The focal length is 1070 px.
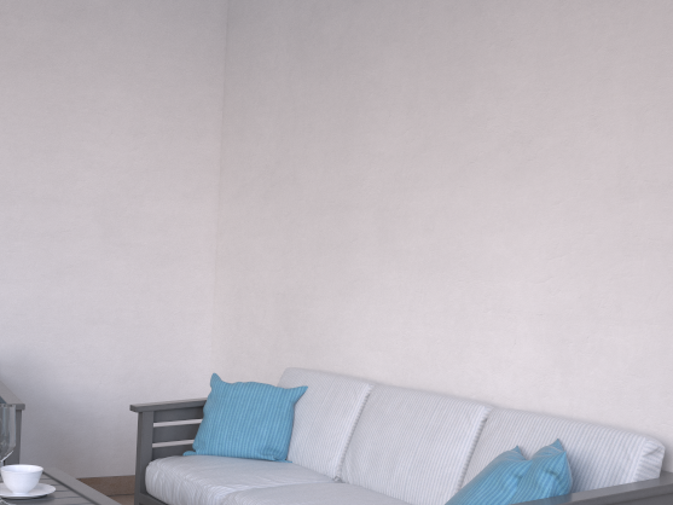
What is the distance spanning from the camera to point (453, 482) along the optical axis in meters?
3.46

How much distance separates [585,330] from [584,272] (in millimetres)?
184

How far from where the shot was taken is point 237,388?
4.37 m

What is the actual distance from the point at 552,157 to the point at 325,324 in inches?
58.7

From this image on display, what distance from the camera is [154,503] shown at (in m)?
4.16

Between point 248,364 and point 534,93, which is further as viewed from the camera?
point 248,364

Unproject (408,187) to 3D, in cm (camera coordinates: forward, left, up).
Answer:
(424, -28, 25)

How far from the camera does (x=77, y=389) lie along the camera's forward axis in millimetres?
5237

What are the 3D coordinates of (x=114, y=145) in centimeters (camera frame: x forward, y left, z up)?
(534, 111, 53)

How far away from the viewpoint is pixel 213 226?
18.5ft

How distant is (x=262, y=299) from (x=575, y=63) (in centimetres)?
218

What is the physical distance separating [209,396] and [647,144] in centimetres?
207

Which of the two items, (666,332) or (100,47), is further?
(100,47)

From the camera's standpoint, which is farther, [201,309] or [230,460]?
[201,309]

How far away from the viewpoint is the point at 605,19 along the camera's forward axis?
135 inches

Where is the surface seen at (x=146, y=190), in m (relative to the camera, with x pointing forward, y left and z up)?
(5.43, 0.96, 0.32)

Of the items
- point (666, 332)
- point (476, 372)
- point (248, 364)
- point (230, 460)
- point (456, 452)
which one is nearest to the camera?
point (666, 332)

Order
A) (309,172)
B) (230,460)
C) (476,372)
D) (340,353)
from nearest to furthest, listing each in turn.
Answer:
(476,372) < (230,460) < (340,353) < (309,172)

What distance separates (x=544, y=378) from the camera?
3.55m

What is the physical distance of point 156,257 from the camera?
17.9ft

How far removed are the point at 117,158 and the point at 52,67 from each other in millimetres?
538

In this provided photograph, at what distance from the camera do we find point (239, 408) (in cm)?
431

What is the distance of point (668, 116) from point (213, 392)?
2148mm
